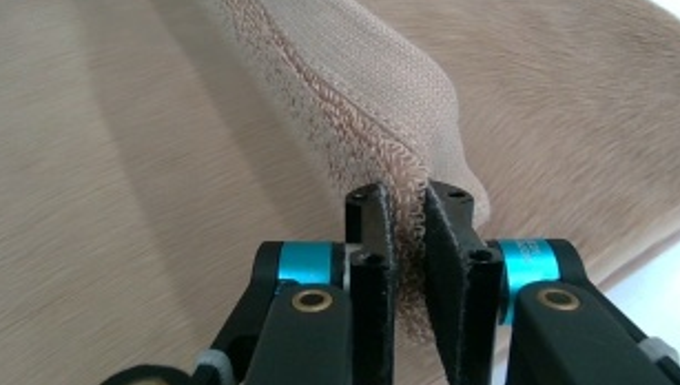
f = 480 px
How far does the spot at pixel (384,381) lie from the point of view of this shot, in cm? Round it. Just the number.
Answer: 8
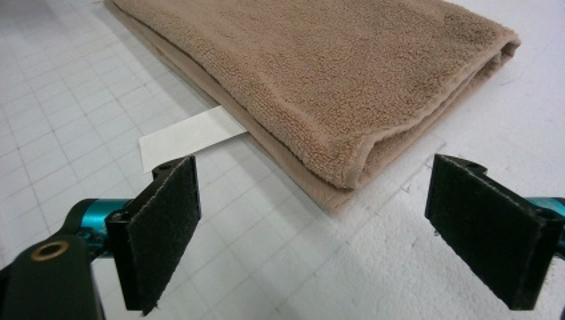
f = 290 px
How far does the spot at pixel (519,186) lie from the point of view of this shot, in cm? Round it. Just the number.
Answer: 16
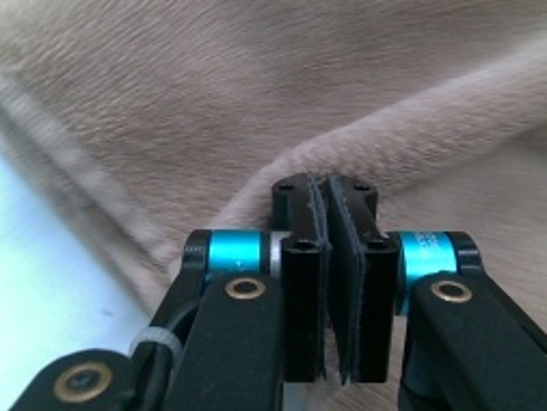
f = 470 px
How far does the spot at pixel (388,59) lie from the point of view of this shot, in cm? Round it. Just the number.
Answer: 15
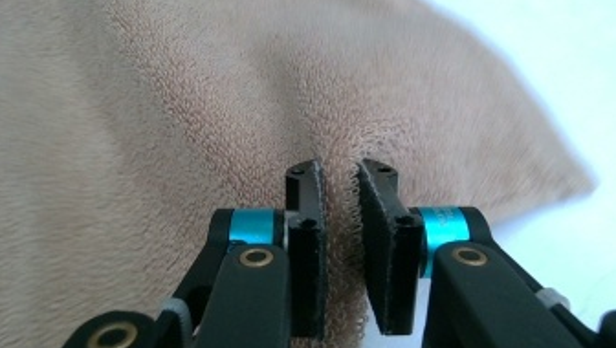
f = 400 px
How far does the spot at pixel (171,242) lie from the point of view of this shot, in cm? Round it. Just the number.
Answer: 14
